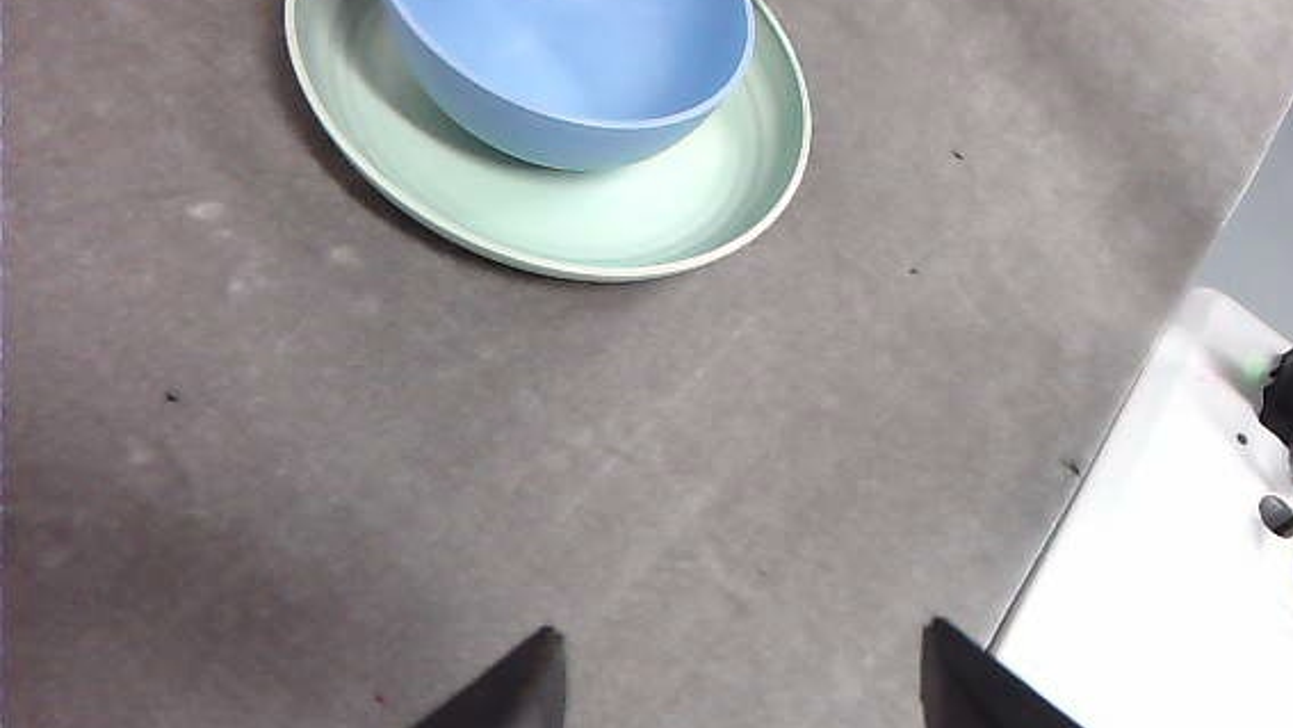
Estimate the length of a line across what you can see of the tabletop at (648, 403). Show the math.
Actual span ≈ 40.2 cm
Edges: (14, 403), (1111, 403)
Span in the image = 1111 - 14 = 1097 px
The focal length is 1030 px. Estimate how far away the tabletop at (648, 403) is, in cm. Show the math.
Depth = focal length * actual span / span in the image = 1030 * 40.2 / 1097 = 37.7 cm
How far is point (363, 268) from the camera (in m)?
0.354
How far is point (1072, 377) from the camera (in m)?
0.458
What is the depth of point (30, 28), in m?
0.348
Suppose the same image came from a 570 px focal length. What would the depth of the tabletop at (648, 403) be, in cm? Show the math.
Depth = focal length * actual span / span in the image = 570 * 40.2 / 1097 = 20.9 cm
